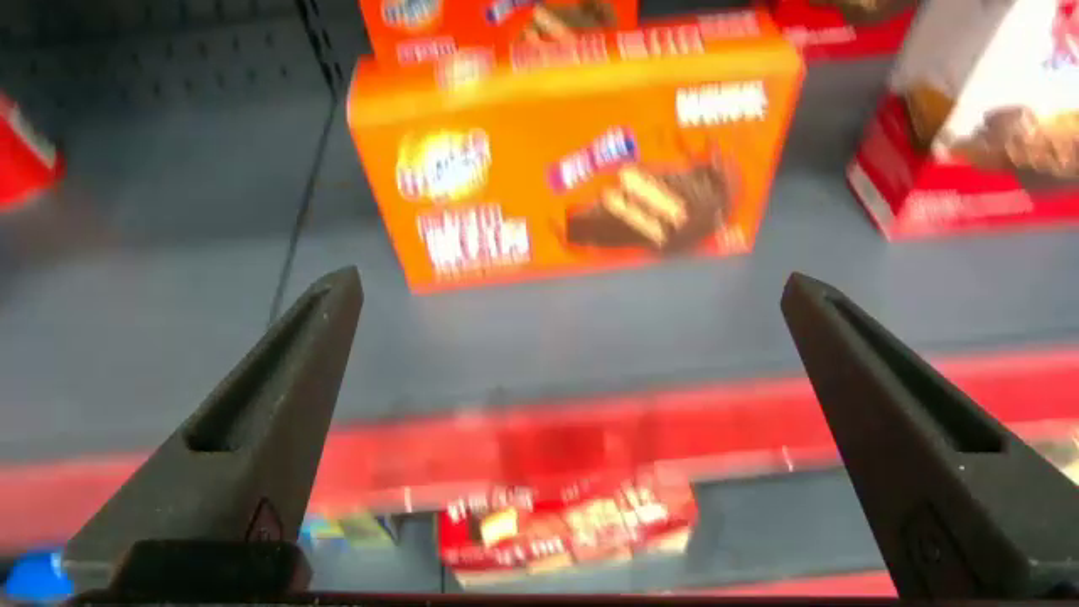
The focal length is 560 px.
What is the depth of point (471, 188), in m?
0.249
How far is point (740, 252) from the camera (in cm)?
29.9
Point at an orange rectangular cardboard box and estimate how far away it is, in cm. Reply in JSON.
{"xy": [575, 157], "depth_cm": 24.8}
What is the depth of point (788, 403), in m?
0.253
